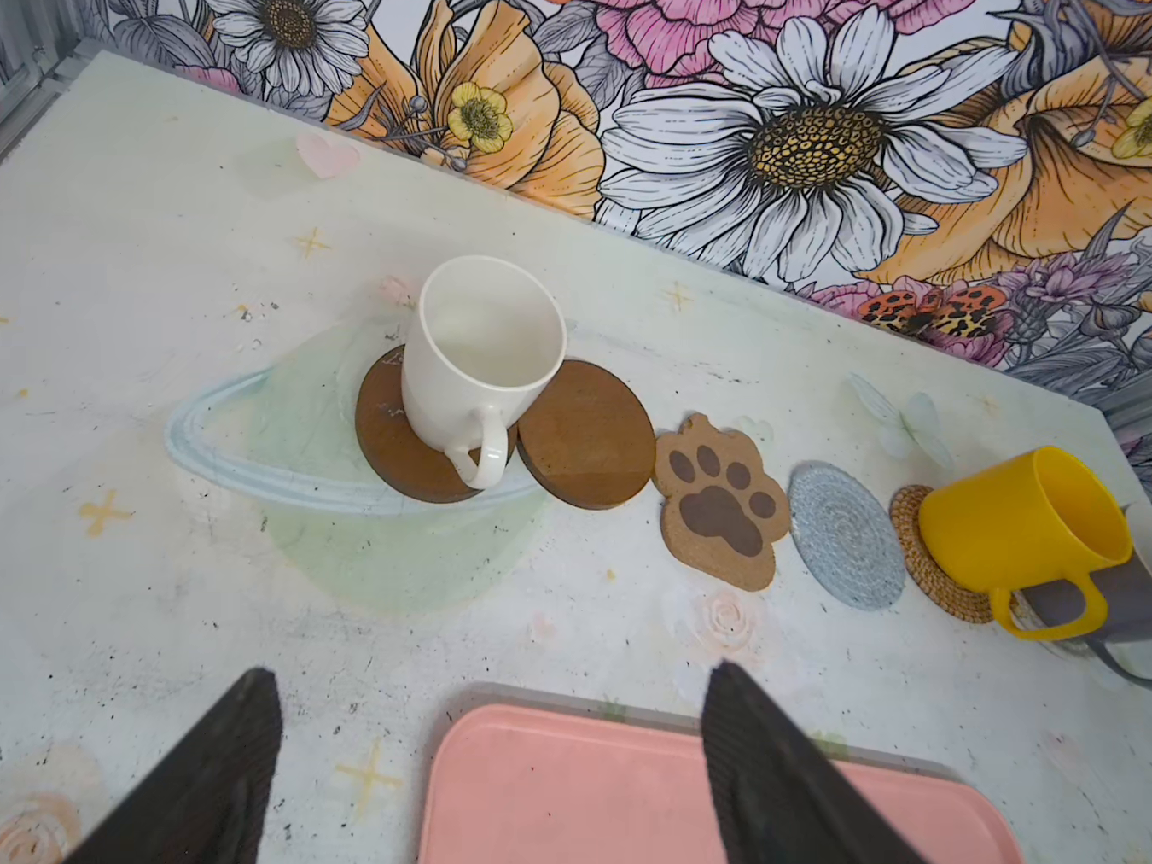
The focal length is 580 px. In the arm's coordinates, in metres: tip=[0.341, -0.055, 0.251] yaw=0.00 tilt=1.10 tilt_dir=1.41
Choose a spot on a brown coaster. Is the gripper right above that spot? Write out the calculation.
Brown coaster: pixel (587, 430)
Where the gripper would land: (338, 775)
Gap right in the picture ~ 0.146 m
Gap up in the picture ~ 0.195 m
Picture right, in the arm's axes = (cos(yaw), sin(yaw)) = (cos(0.00), sin(0.00)) = (1.000, 0.000)
Picture up, in the arm's axes = (-sin(yaw), cos(yaw)) = (0.000, 1.000)
Move = gap right * picture right + gap up * picture up = 0.146 * (1.000, 0.000) + 0.195 * (0.000, 1.000) = (0.146, 0.195) m
New position = tip + move = (0.341, -0.055) + (0.146, 0.195) = (0.487, 0.140) m
Length of the move = sqrt(0.146**2 + 0.195**2) = 0.244 m
Lined up (within 0.02 m)? 0.244 >= 0.02, so no
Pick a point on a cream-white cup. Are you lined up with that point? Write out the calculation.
Cream-white cup: pixel (474, 320)
Where the gripper would land: (338, 775)
Gap right in the picture ~ 0.041 m
Gap up in the picture ~ 0.213 m
Picture right, in the arm's axes = (cos(yaw), sin(yaw)) = (cos(0.00), sin(0.00)) = (1.000, 0.000)
Picture up, in the arm's axes = (-sin(yaw), cos(yaw)) = (0.000, 1.000)
Move = gap right * picture right + gap up * picture up = 0.041 * (1.000, 0.000) + 0.213 * (0.000, 1.000) = (0.041, 0.213) m
New position = tip + move = (0.341, -0.055) + (0.041, 0.213) = (0.382, 0.158) m
Length of the move = sqrt(0.041**2 + 0.213**2) = 0.217 m
Lined up (within 0.02 m)? 0.217 >= 0.02, so no
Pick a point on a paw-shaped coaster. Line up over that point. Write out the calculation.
Paw-shaped coaster: pixel (730, 505)
Where the gripper would land: (338, 775)
Gap right in the picture ~ 0.263 m
Gap up in the picture ~ 0.158 m
Picture right, in the arm's axes = (cos(yaw), sin(yaw)) = (cos(0.00), sin(0.00)) = (1.000, 0.000)
Picture up, in the arm's axes = (-sin(yaw), cos(yaw)) = (0.000, 1.000)
Move = gap right * picture right + gap up * picture up = 0.263 * (1.000, 0.000) + 0.158 * (0.000, 1.000) = (0.263, 0.158) m
New position = tip + move = (0.341, -0.055) + (0.263, 0.158) = (0.604, 0.103) m
Length of the move = sqrt(0.263**2 + 0.158**2) = 0.307 m
Lined up before moving (within 0.02 m)? 0.307 >= 0.02, so no
